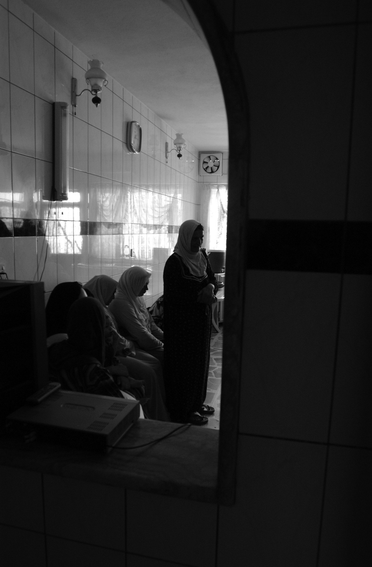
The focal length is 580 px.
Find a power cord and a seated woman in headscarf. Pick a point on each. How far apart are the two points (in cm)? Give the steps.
Power cord: pixel (47, 241), depth ≈ 391.3 cm
Seated woman in headscarf: pixel (128, 352), depth ≈ 402.2 cm
Difference in the image plane ≈ 94.0 cm
Depth difference = 402.2 − 391.3 = 10.9 cm
Total distance = √(difference in the image plane² + depth difference²) = √(94.0² + 10.9²) = 94.6 cm
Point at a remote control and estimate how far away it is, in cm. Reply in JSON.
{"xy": [43, 393], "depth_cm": 219.0}
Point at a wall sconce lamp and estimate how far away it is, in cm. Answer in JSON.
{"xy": [92, 80], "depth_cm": 399.8}
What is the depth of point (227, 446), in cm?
193.0
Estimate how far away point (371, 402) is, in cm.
186.6
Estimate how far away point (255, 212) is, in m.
1.864
